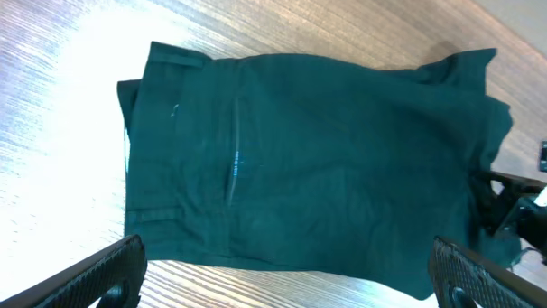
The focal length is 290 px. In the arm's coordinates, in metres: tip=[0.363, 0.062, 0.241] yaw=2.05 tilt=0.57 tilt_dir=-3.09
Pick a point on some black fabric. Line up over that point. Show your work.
Black fabric: at (308, 154)
Going straight down, the gripper lands at: (231, 187)
Offset right in the image ≈ 0.091 m
Offset up in the image ≈ 0.038 m
Image right, in the arm's axes = (cos(yaw), sin(yaw)) = (cos(2.05), sin(2.05)) = (-0.461, 0.887)
Image up, in the arm's axes = (-sin(yaw), cos(yaw)) = (-0.887, -0.461)
Move = offset right · image right + offset up · image up = 0.091 · (-0.461, 0.887) + 0.038 · (-0.887, -0.461) = (-0.076, 0.063) m
Goal = tip + move = (0.363, 0.062) + (-0.076, 0.063) = (0.287, 0.125) m
Distance to move = √((-0.076)² + 0.063²) = 0.099 m
Lined up before the move (within 0.02 m)? 0.099 ≥ 0.02, so no
